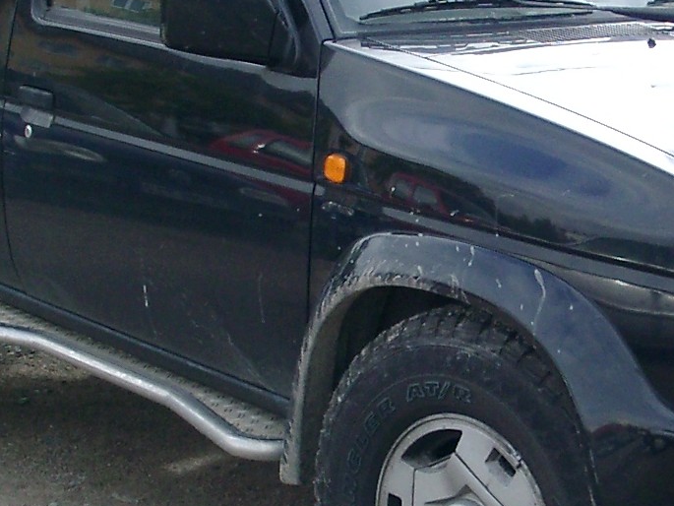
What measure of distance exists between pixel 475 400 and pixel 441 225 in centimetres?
37

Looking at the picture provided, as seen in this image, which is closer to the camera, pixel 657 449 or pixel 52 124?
pixel 657 449

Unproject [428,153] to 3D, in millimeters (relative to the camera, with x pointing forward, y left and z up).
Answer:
(3550, -182, 199)

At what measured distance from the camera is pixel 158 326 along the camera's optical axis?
4400 millimetres

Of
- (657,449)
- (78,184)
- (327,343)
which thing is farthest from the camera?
(78,184)

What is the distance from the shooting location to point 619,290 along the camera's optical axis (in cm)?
315

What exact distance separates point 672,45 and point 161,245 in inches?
51.0

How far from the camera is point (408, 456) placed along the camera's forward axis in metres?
3.61

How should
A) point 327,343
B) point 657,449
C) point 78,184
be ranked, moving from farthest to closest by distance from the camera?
point 78,184
point 327,343
point 657,449

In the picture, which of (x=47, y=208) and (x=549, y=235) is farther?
(x=47, y=208)

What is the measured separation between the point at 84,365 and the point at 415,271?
4.62ft

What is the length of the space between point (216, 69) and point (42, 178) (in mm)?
787

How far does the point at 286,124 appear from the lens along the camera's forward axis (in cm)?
390

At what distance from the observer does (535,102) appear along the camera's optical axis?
3434 millimetres

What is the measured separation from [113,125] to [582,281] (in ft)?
5.17

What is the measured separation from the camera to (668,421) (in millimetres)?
3039

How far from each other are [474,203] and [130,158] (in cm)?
118

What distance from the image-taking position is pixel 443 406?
3.45 meters

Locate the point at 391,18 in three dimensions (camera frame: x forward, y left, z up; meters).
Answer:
(3.94, -0.12, 0.52)

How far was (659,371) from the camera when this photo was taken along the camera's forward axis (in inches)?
121

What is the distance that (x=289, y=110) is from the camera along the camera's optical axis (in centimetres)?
389

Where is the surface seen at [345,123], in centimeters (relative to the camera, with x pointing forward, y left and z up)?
(375, -2, 27)
